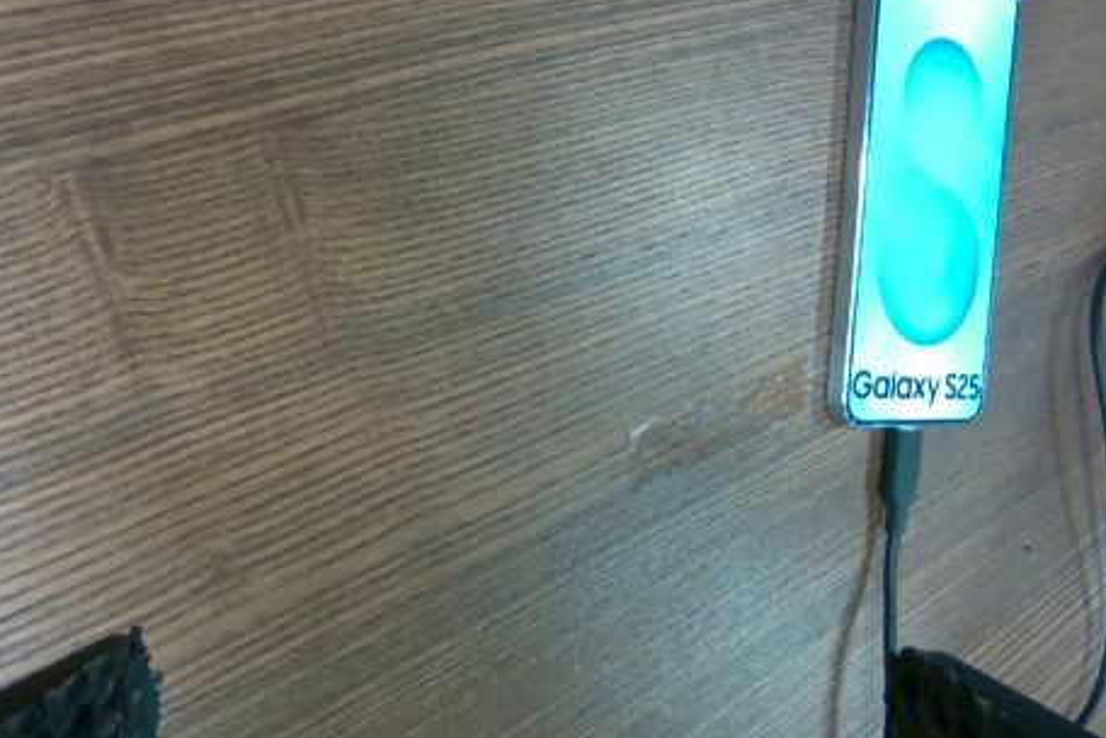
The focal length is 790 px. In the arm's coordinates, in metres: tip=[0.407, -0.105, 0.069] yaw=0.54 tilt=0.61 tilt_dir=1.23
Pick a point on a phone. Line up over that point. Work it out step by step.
Phone: pixel (937, 18)
Going straight down, the gripper lands at: (348, 537)
Offset right in the picture ≈ 0.176 m
Offset up in the picture ≈ 0.140 m
Picture right, in the arm's axes = (cos(yaw), sin(yaw)) = (cos(0.54), sin(0.54)) = (0.858, 0.514)
Picture up, in the arm's axes = (-sin(yaw), cos(yaw)) = (-0.514, 0.858)
Move = offset right × picture right + offset up × picture up = 0.176 × (0.858, 0.514) + 0.140 × (-0.514, 0.858) = (0.079, 0.211) m
Goal = tip + move = (0.407, -0.105) + (0.079, 0.211) = (0.486, 0.106) m
Length of the move = √(0.079² + 0.211²) = 0.225 m
Lined up before moving (within 0.02 m)? 0.225 ≥ 0.02, so no
